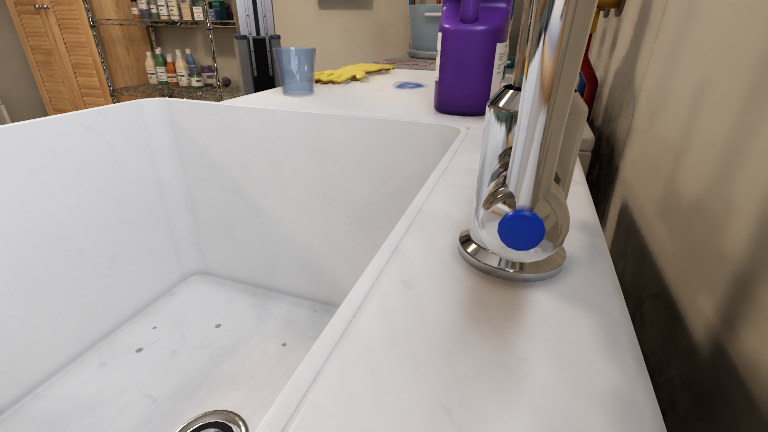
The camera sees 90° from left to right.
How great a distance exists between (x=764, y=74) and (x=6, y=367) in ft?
2.400

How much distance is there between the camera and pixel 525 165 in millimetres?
109

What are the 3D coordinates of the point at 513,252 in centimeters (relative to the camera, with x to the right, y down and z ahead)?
(4.1, 1.2, 12.3)

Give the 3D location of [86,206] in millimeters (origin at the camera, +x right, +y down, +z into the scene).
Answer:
(-397, -13, 514)

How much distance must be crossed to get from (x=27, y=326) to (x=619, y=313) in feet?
2.022

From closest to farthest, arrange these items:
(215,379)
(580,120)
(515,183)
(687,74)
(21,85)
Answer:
(515,183)
(580,120)
(687,74)
(215,379)
(21,85)

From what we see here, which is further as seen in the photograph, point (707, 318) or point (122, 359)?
point (122, 359)

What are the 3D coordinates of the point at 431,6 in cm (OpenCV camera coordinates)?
(15.8, -69.6, 128.2)

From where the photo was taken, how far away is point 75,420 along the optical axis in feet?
1.468

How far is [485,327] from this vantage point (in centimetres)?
15.2

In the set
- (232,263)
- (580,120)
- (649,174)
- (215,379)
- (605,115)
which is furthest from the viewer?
(232,263)

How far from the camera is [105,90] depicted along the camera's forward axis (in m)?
2.551

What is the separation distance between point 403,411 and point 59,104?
362.2 centimetres

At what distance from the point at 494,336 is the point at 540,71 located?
9.7cm

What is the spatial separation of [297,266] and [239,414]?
8.89 inches

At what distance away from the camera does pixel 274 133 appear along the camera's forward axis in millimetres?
541

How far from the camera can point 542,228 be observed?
114 millimetres

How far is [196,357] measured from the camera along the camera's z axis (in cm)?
53.3

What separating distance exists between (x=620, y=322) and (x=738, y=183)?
0.424ft

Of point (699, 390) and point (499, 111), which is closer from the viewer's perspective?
point (499, 111)

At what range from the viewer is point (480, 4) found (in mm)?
518

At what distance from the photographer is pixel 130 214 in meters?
0.575

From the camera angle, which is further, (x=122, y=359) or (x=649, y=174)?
(x=122, y=359)
